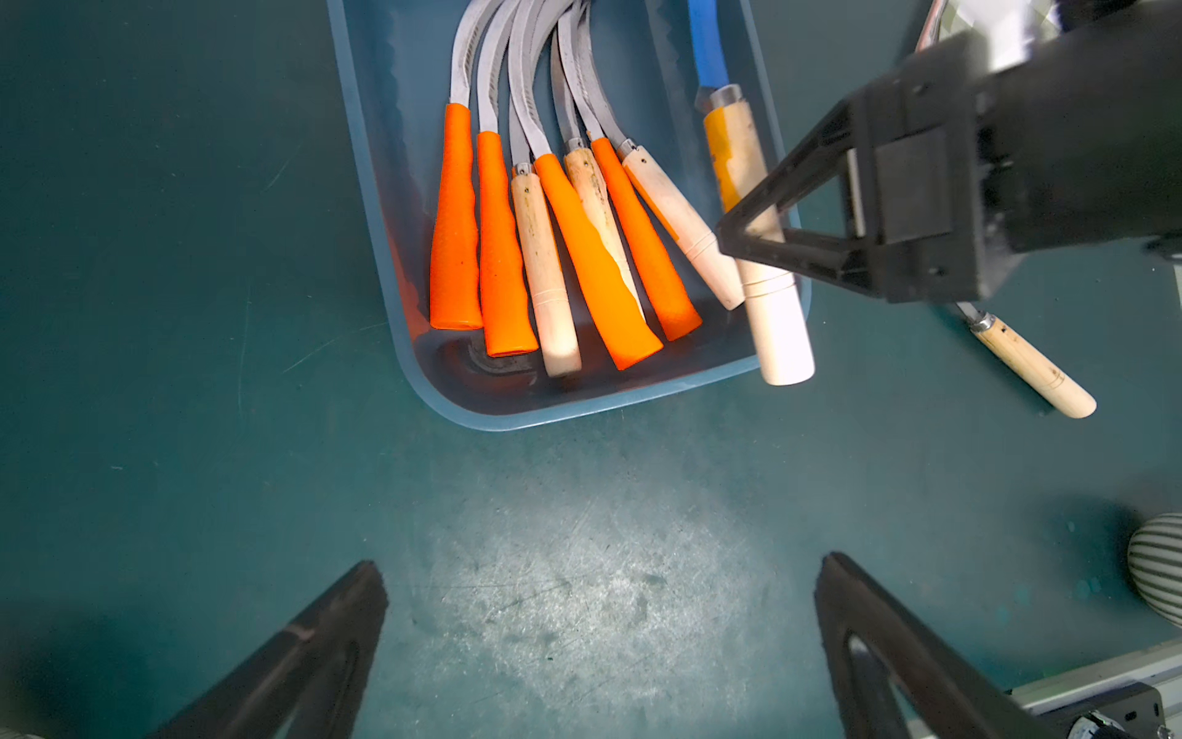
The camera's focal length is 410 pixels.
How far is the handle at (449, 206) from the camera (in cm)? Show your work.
Real span ≈ 14.7 cm
Edge pixels: (445, 110), (456, 329)
Span in pixels = √((456 - 445)² + (329 - 110)²) = 219 px
Distance from the camera = focal length × real span / span in pixels = 410 × 14.7 / 219 = 27.5 cm
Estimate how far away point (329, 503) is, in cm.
25.5
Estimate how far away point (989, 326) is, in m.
0.37
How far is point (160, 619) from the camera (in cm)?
23.1
